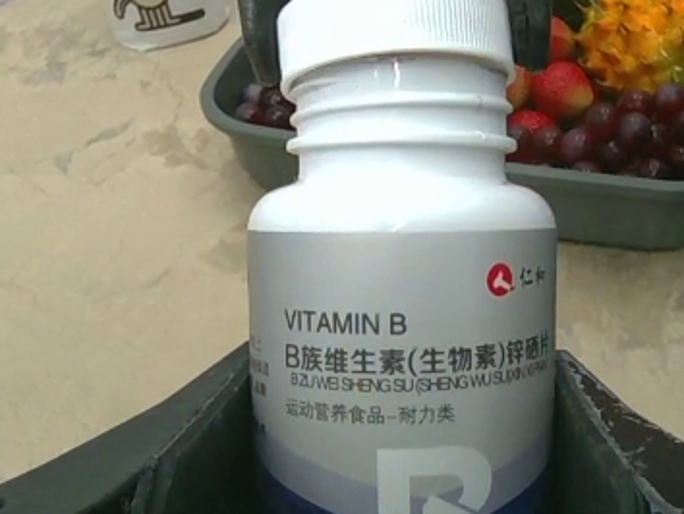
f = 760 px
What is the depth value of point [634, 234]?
0.409 m

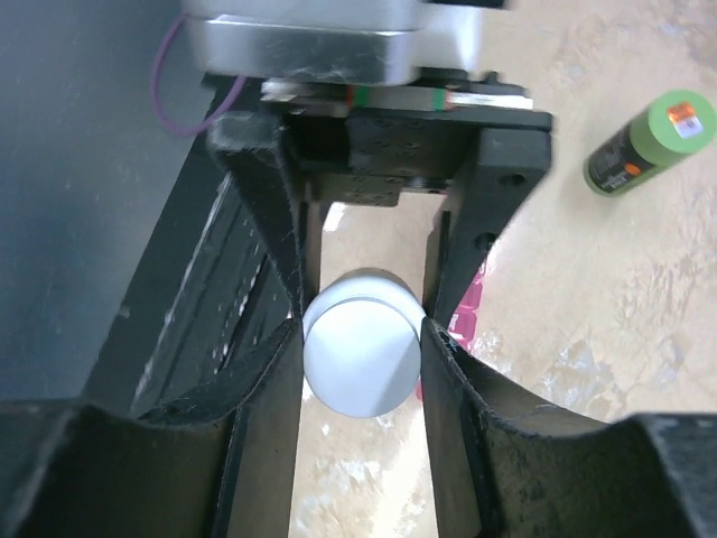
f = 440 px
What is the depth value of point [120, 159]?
0.431 m

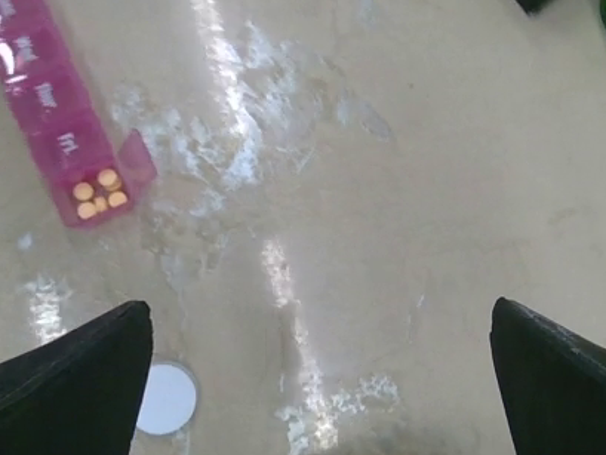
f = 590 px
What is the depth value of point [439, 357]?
0.361 m

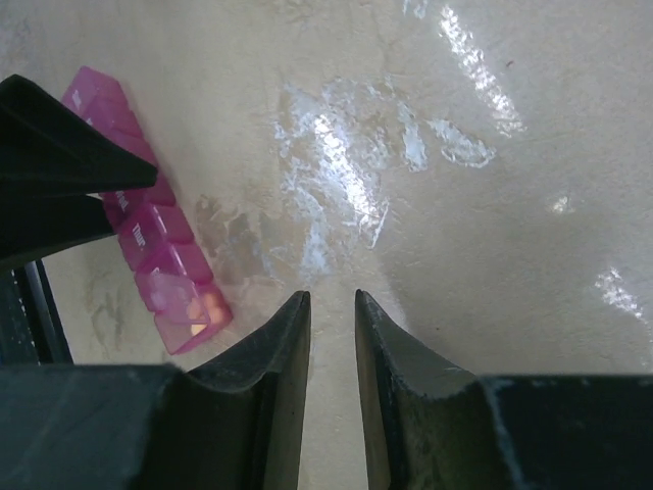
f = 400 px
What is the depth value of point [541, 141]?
0.157 m

